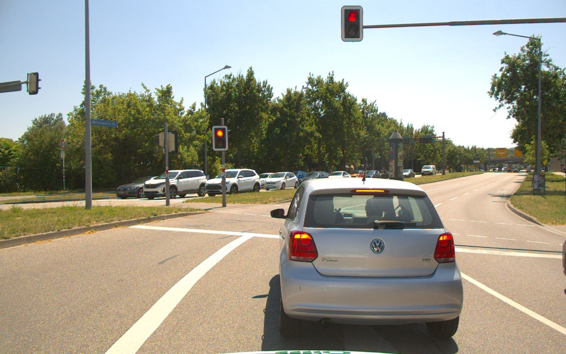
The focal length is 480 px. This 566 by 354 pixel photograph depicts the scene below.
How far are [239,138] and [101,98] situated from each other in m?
13.1

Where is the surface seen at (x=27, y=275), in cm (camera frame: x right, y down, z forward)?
(-378, 141, 694)

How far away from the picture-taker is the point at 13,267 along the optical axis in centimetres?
765

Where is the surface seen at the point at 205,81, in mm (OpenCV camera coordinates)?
(-7259, -7794, 42124)

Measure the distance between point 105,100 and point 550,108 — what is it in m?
31.9

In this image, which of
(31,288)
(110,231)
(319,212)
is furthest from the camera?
(110,231)

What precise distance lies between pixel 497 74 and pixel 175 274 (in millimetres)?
34783

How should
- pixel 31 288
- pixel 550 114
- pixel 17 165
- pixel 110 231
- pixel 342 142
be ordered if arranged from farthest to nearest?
pixel 342 142 → pixel 17 165 → pixel 550 114 → pixel 110 231 → pixel 31 288

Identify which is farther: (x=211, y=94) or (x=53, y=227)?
(x=211, y=94)

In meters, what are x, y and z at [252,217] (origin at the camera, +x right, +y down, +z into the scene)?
(-1.17, 1.38, 15.94)

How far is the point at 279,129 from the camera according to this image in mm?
57125

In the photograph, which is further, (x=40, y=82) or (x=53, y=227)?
(x=40, y=82)

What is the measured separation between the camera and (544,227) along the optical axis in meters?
14.3

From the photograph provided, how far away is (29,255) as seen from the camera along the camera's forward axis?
8.73 meters

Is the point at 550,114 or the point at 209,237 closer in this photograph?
the point at 209,237

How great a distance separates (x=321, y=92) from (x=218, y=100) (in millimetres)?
20648

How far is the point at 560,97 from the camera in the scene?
33.9 metres

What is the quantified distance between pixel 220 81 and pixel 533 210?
33.6 meters

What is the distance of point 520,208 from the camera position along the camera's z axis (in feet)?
63.6

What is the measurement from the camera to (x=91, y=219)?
12.6 metres

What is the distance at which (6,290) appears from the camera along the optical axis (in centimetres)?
615

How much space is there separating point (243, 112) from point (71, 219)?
32.8 m

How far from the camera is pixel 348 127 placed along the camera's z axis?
2354 inches
